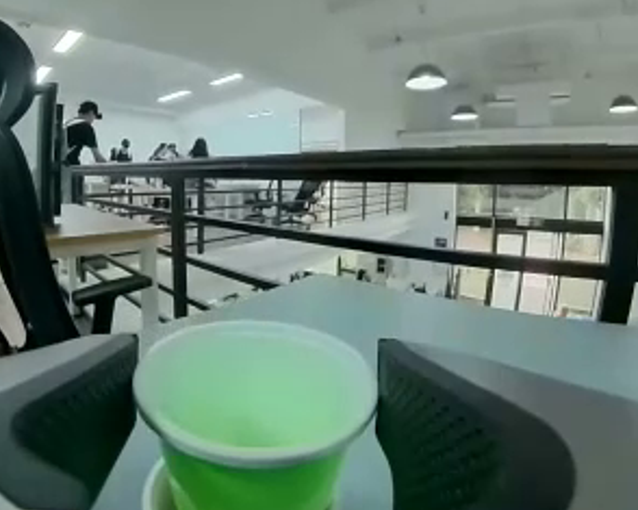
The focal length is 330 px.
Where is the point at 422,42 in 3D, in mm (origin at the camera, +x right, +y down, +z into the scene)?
(1875, -3491, 4829)

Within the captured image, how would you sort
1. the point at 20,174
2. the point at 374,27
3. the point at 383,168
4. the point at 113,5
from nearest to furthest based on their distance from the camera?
the point at 20,174
the point at 383,168
the point at 113,5
the point at 374,27

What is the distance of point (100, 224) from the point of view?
1097 mm

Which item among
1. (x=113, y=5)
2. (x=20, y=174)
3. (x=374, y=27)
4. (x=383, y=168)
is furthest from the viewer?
(x=374, y=27)

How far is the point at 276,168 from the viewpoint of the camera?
922mm

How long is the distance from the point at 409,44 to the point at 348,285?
5929 millimetres

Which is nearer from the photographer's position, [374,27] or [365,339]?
[365,339]

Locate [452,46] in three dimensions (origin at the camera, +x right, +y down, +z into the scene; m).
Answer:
(2.479, -3.511, 4.967)

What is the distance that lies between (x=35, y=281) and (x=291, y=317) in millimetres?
349

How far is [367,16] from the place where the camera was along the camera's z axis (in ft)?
14.262

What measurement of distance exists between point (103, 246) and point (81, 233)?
3.48 inches

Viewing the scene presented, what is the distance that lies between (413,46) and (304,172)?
5.802 m

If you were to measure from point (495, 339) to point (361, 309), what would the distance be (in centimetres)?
20.8

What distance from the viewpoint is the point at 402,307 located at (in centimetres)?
56.3

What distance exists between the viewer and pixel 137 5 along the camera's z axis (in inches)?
95.43

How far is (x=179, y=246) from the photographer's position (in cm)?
132.3

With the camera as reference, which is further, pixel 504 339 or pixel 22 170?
pixel 504 339

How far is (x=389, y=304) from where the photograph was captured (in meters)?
0.571

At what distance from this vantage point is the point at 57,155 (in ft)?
2.833

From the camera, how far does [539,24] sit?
3917mm

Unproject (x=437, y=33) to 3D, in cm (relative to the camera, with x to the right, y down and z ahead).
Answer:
(207.2, -349.2, 458.0)

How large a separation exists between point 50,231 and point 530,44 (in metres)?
6.653

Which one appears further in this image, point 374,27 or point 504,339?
point 374,27
